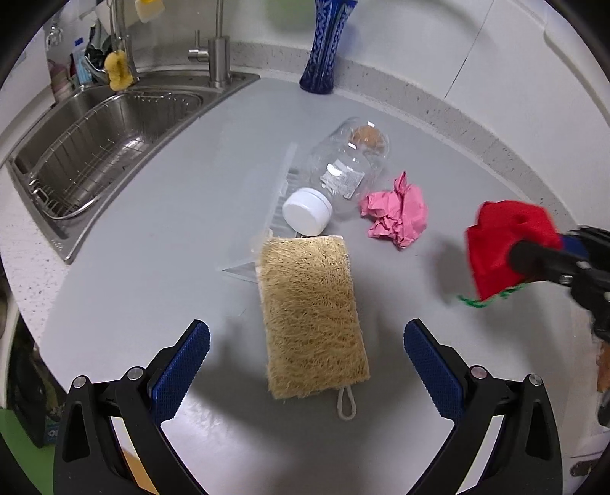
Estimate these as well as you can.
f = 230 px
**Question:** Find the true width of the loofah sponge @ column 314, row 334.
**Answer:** 5.8 cm

